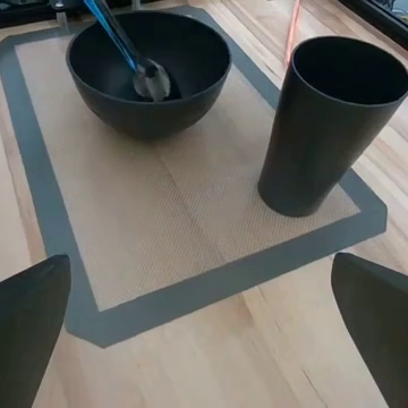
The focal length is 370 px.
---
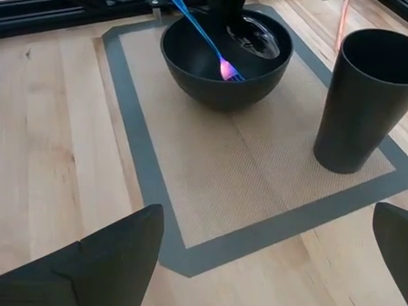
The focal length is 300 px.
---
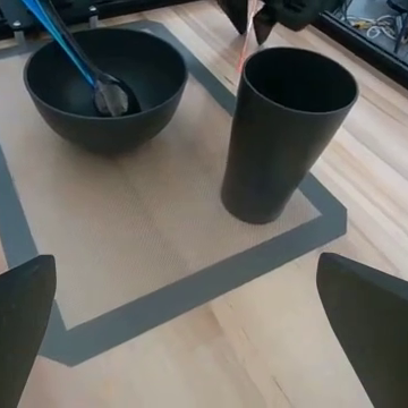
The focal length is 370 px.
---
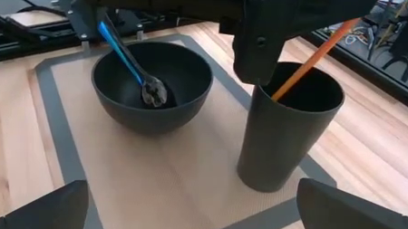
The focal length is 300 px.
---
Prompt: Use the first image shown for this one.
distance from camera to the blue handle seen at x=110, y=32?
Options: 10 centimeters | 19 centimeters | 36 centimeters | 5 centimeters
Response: 36 centimeters

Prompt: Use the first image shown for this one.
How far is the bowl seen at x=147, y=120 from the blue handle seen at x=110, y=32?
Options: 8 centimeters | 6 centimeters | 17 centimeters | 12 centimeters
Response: 12 centimeters

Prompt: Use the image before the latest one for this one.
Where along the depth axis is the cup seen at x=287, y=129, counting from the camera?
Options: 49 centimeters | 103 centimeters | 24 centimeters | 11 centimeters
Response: 24 centimeters

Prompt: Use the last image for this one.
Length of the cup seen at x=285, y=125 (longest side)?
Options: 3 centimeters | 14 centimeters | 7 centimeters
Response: 14 centimeters

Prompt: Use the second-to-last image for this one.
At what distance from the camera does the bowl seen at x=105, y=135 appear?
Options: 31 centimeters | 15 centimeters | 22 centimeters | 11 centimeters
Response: 31 centimeters

